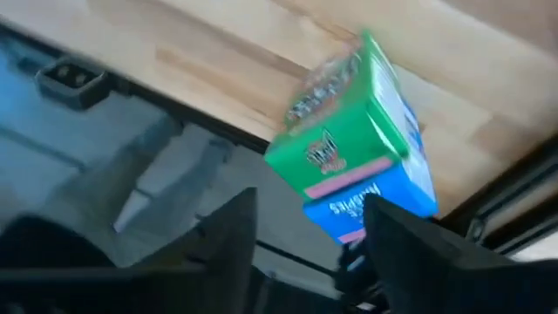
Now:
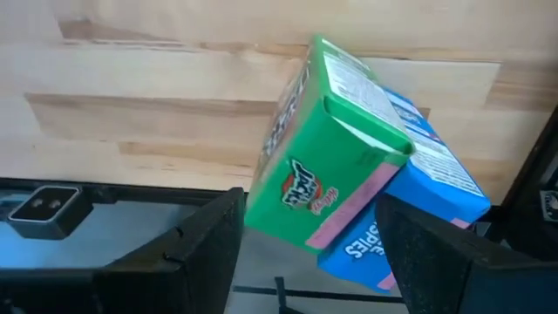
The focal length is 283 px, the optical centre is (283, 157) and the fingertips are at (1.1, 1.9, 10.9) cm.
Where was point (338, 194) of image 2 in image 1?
[345, 166]
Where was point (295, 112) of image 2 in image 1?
[335, 95]
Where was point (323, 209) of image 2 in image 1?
[329, 172]
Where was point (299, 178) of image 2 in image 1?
[324, 144]
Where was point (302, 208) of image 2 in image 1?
[316, 165]
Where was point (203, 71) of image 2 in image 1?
[261, 17]
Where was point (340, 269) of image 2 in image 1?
[318, 217]
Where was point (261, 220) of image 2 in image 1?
[280, 163]
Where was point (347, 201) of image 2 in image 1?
[348, 172]
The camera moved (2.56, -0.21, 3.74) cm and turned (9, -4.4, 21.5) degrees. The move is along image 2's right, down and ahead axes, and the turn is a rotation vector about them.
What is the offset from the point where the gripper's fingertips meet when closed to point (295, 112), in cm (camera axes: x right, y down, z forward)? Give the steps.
Same point in image 1: (335, 95)
Lens distortion: small
Without the rotation = (335, 95) rotated by (-9, 4.4, -21.5) degrees = (338, 120)
Shift in x = 338 - 295 = 43 px
Pixels from centre = 338 - 283 = 55 px
Depth = (focal length * move right - pixels from centre * move ahead) / shift = (283 * 2.56 - 55 * 3.74) / 43 = (724.48 - 205.7) / 43 = 518.78 / 43 = 12.1 cm
Right of the camera = (x - centre x) * depth / focal length = (295 - 283) * 12.1 / 283 = 0.5 cm
Down from the camera = (y - centre y) * depth / focal length = (112 - 157) * 12.1 / 283 = -1.9 cm
From the fingertips = (right, down, depth) - fingertips = (0.5, -1.9, 12.1) - (1.1, 1.9, 10.9) = (-0.6, -3.8, 1.2) cm
Would the fingertips close on that exact spot? no
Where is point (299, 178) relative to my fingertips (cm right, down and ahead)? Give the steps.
Same point in image 1: (324, 144)
Lens distortion: small
Without the rotation = (324, 144) rotated by (-9, 4.4, -21.5) degrees = (347, 169)
Shift in x = 347 - 299 = 48 px
Pixels from centre = 347 - 283 = 64 px
Depth = (focal length * move right - pixels from centre * move ahead) / shift = (283 * 2.56 - 64 * 3.74) / 48 = (724.48 - 239.36) / 48 = 485.12 / 48 = 10.1 cm
Right of the camera = (x - centre x) * depth / focal length = (299 - 283) * 10.1 / 283 = 0.6 cm
Down from the camera = (y - centre y) * depth / focal length = (178 - 157) * 10.1 / 283 = 0.7 cm
From the fingertips = (right, down, depth) - fingertips = (0.6, 0.7, 10.1) - (1.1, 1.9, 10.9) = (-0.5, -1.2, -0.8) cm
Would the fingertips close on that exact spot? maybe
